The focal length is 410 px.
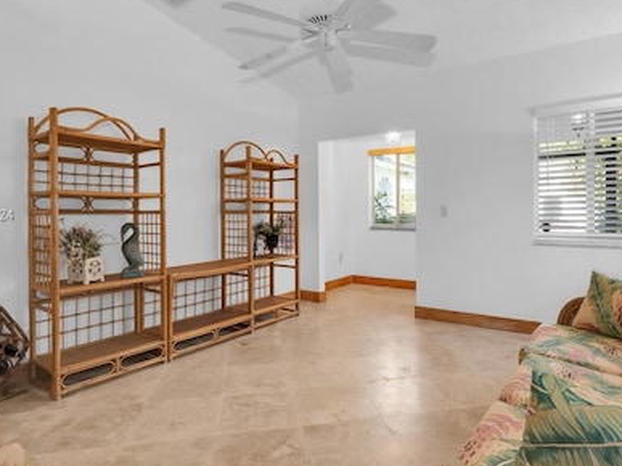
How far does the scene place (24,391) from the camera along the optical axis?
283 cm

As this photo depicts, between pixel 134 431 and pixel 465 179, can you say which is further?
pixel 465 179

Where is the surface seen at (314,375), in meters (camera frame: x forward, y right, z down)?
(3.03, 0.03, 1.02)

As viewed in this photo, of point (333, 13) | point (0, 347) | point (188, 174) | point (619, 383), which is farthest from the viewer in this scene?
point (188, 174)

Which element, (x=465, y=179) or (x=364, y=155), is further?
(x=364, y=155)

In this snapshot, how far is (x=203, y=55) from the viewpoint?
4159 millimetres

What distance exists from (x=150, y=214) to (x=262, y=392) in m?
1.82

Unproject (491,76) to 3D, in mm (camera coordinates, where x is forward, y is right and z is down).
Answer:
(3873, 1741, -1513)

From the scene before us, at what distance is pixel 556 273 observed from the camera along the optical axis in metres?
3.67

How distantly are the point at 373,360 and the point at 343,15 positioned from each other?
2.46m

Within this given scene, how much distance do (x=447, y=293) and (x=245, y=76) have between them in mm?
3203

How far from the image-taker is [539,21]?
325cm

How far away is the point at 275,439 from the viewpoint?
220 cm

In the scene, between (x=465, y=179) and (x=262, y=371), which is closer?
(x=262, y=371)

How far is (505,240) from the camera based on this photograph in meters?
3.89

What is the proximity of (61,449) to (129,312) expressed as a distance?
1.51m

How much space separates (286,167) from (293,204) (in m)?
0.81

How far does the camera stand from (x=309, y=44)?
224cm

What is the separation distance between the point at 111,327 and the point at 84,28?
2.39 meters

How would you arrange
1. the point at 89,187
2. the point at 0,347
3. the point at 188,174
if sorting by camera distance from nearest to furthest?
1. the point at 0,347
2. the point at 89,187
3. the point at 188,174

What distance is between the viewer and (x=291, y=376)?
3.00 m

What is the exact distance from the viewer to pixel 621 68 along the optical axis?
10.8 feet

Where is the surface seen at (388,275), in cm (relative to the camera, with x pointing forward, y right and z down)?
(628, 118, 64)
